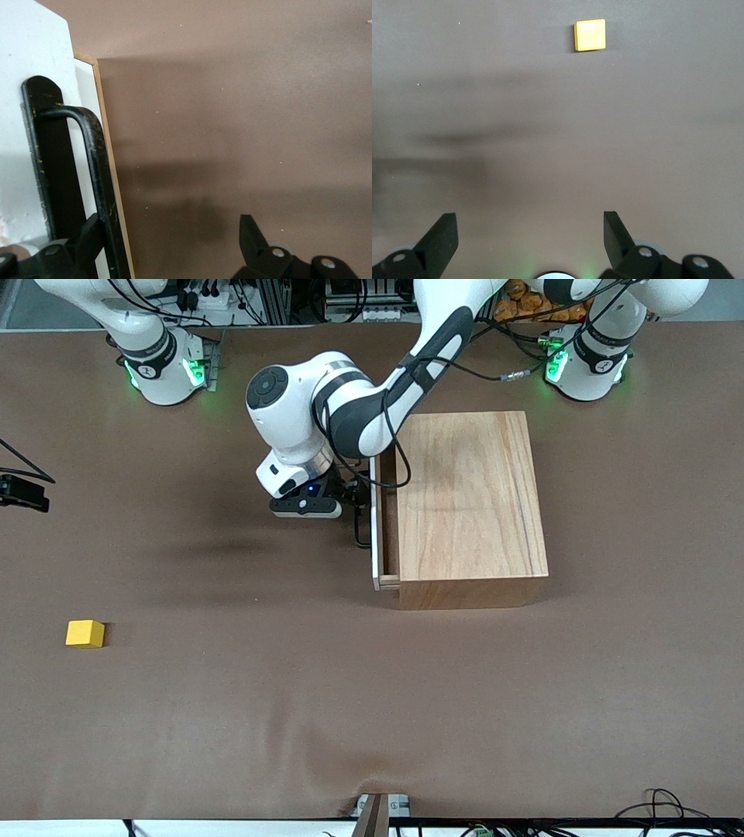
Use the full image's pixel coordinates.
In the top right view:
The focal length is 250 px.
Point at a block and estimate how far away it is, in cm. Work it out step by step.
Pixel: (591, 35)
Edges: (574, 36), (605, 34)
Apparent size = √((605 - 574)² + (36 - 34)²) = 31 px
True size ≈ 5.7 cm
Depth = focal length × true size / apparent size = 250 × 5.7 / 31 = 46.0 cm
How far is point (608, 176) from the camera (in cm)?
57.4
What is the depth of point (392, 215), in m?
0.618
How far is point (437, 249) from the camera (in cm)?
12.2
